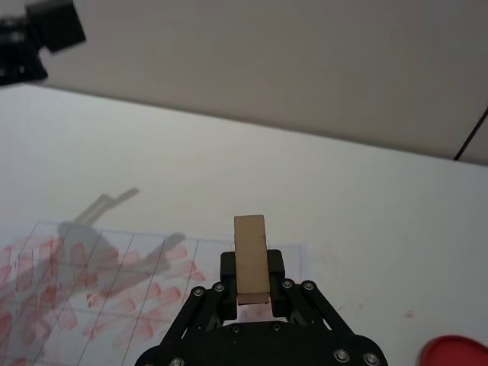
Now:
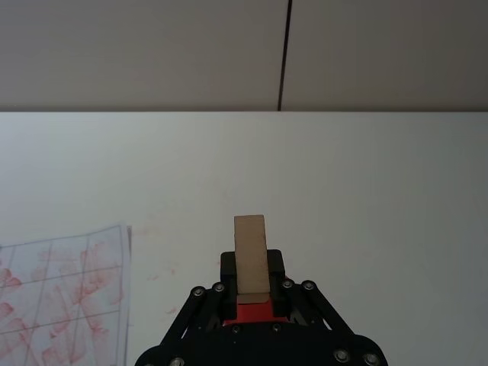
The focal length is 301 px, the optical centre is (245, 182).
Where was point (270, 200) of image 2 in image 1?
[447, 263]
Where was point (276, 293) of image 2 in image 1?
on the gripper
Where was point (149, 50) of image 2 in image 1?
[332, 78]
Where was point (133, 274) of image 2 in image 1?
hidden
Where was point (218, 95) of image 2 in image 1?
[383, 134]
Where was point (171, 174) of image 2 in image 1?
[338, 207]
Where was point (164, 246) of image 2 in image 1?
[328, 283]
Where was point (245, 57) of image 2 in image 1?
[431, 102]
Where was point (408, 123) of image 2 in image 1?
out of view
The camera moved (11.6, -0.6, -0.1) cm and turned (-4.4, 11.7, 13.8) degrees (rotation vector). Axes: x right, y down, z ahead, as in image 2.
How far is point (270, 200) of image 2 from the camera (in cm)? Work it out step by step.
Same point in image 1: (447, 263)
Lens distortion: small
Without the rotation = (447, 263) rotated by (4.4, -11.7, -13.8) degrees = (375, 194)
Parallax in x = 375 − 270 = 105 px
Pixels from centre = 375 − 245 = 130 px
Depth = (focal length × move right − pixels from centre × move ahead) / parallax = (301 × 11.6 − 130 × (-0.1)) / 105 = (3491.6 − (-13)) / 105 = 3504.6 / 105 = 33.4 cm
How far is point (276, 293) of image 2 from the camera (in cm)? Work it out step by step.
Same point in image 1: it moves with the camera, so can't triangulate
Depth ≈ 14.7 cm
